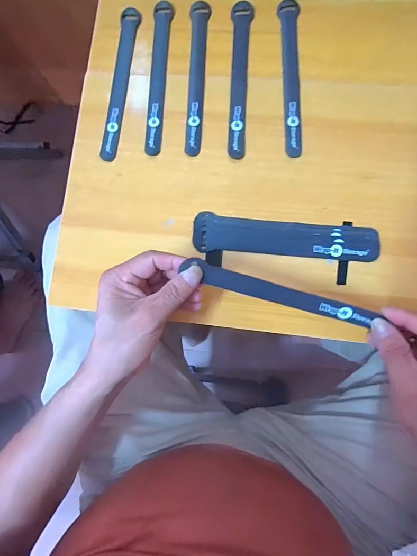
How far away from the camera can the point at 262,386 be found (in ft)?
2.705

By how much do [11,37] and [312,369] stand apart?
1.205 metres

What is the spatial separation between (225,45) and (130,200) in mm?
224

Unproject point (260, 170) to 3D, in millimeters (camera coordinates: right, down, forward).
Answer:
(60, -125, 360)

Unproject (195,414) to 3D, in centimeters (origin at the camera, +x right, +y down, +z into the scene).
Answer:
(-1.7, 18.3, 39.9)

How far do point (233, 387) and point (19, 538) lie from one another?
0.634 metres

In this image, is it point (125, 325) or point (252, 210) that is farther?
point (252, 210)

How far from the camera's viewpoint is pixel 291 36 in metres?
0.378

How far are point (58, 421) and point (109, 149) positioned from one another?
0.304 m

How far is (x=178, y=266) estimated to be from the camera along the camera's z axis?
11.07 inches

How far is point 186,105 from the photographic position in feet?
1.252

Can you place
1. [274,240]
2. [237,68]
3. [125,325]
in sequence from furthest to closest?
[237,68], [274,240], [125,325]

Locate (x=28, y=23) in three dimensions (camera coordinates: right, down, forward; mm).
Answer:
(-489, -690, 871)

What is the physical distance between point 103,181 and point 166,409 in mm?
298

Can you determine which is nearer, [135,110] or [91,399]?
[91,399]

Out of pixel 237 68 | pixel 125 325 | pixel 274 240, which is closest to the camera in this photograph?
pixel 125 325

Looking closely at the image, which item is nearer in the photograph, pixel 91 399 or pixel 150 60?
pixel 91 399

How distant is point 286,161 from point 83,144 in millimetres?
245

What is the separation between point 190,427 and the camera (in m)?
0.383

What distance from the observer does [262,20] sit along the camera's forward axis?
0.385m

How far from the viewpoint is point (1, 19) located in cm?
83.6

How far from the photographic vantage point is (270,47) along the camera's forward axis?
38.0 centimetres

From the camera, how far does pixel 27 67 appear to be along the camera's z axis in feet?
3.026
